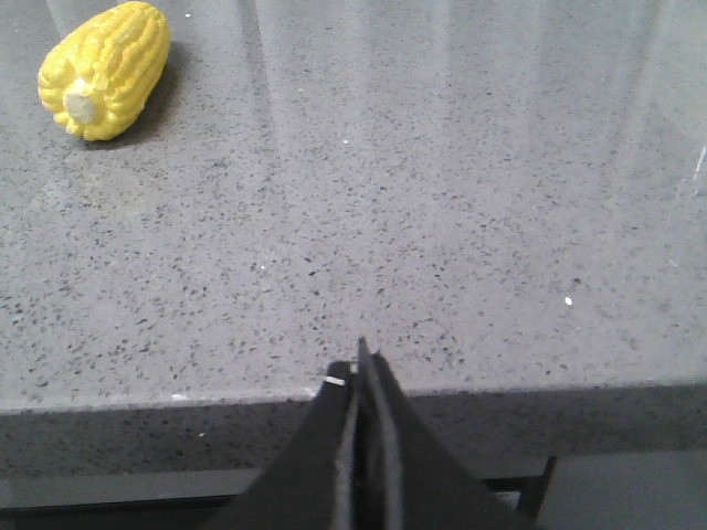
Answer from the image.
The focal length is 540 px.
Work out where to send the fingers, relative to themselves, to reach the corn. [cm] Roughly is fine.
That's 13 centimetres to the left, 6 centimetres up and 19 centimetres forward.
